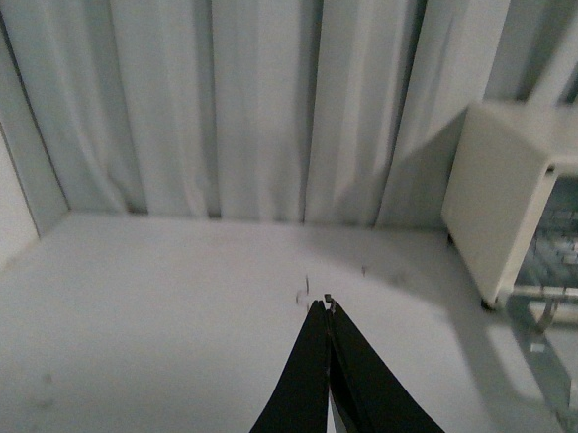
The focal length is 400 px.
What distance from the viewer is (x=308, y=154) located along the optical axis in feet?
1.85

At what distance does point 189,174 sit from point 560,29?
0.51 m

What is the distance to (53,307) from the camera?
46.3 centimetres

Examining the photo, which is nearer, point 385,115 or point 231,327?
point 231,327

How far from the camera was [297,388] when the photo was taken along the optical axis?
6.8 centimetres

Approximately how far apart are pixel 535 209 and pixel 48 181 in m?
0.64

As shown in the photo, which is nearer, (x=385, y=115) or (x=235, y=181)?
(x=385, y=115)

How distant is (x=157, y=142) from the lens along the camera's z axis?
1.820 ft

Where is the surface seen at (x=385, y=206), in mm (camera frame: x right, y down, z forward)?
(145, -16, 599)

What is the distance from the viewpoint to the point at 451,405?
1.215ft

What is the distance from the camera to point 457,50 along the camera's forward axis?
0.47 metres

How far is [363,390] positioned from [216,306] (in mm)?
426

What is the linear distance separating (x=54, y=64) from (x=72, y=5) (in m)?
0.08

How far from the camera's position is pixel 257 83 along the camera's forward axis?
0.51m

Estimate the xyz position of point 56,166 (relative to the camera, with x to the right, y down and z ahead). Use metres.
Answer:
(-0.352, -0.076, 0.589)

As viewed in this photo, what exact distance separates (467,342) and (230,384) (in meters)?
0.26

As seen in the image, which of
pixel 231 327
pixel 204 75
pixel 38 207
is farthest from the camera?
pixel 38 207

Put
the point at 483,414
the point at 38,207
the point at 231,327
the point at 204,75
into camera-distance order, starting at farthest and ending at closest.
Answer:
1. the point at 38,207
2. the point at 204,75
3. the point at 231,327
4. the point at 483,414

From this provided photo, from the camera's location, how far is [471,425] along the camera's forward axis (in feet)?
1.16

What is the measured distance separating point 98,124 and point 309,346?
22.57 inches

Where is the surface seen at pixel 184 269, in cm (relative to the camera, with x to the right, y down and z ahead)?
(-14.1, 7.1, 52.9)

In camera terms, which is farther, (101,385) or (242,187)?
(242,187)

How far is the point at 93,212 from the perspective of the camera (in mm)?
635
